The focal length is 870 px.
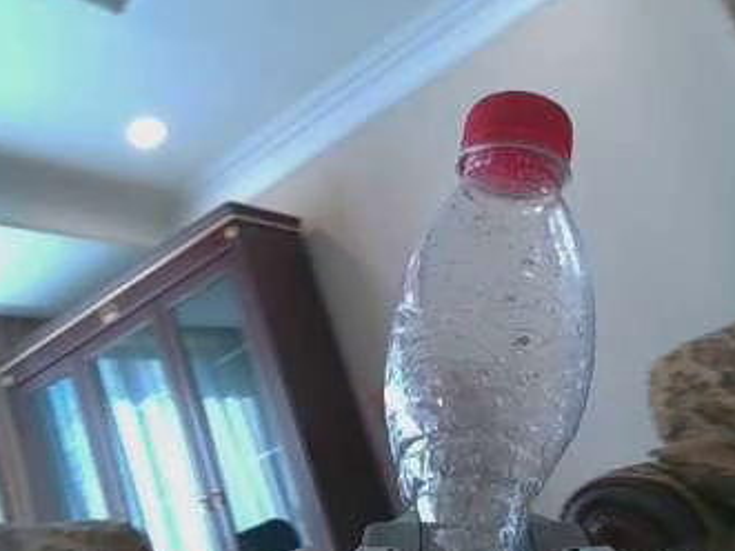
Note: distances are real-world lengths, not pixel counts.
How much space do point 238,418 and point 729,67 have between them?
2.041 meters

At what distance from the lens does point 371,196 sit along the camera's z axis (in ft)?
11.123

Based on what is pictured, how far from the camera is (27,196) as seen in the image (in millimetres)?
3504

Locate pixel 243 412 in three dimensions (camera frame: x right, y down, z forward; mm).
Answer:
(-450, 502, 3173)

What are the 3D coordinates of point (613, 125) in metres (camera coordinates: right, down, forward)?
(0.814, -0.492, 2.855)

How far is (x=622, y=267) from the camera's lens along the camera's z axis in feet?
9.139

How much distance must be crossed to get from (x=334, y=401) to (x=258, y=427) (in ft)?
0.960

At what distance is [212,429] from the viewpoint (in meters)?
3.222

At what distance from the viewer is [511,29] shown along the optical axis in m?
3.117

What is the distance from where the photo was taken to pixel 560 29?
300.9 centimetres

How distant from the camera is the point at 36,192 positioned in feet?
11.640

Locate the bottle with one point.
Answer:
[494,358]

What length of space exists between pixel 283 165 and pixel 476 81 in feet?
3.086

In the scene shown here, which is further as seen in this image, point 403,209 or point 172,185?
point 172,185

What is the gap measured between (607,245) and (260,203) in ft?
5.063

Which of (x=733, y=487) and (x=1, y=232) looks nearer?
(x=733, y=487)

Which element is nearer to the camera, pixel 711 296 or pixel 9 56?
pixel 711 296

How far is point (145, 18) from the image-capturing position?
113.36 inches
